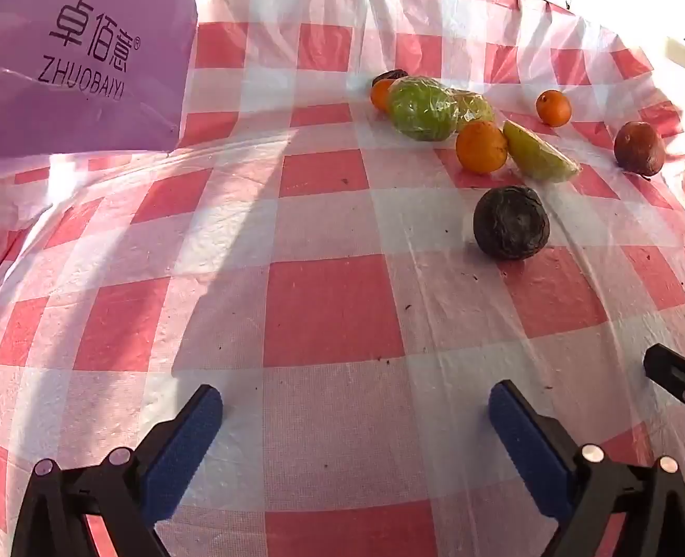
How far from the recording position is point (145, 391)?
0.378 feet

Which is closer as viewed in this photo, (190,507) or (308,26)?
(190,507)

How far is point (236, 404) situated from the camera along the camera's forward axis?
11.2 centimetres

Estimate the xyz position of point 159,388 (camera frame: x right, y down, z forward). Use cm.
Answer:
(-7.9, 4.6, 11.6)

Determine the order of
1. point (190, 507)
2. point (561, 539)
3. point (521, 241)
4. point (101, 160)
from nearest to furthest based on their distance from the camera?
1. point (561, 539)
2. point (190, 507)
3. point (521, 241)
4. point (101, 160)

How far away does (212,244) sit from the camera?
0.17 meters

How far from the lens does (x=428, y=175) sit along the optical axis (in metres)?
0.20

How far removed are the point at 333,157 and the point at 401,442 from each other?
0.19 m

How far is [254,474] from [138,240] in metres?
0.16

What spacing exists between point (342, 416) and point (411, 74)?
1.186ft

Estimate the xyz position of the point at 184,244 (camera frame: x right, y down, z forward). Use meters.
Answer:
(-0.093, -0.021, 0.172)

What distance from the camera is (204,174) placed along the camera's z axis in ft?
0.73

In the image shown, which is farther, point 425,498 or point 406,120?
point 406,120

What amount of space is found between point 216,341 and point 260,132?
0.681ft

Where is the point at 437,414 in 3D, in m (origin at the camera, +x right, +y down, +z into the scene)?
(0.035, 0.049, 0.107)

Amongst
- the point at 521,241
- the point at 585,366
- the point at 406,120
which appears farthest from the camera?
the point at 406,120

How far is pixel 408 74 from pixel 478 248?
0.889ft

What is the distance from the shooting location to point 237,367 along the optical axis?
123 mm

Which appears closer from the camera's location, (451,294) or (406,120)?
(451,294)

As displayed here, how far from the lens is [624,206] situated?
0.627 feet

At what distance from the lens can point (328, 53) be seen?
286mm

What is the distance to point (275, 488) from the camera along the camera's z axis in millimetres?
92

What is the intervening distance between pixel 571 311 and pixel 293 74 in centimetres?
33.2
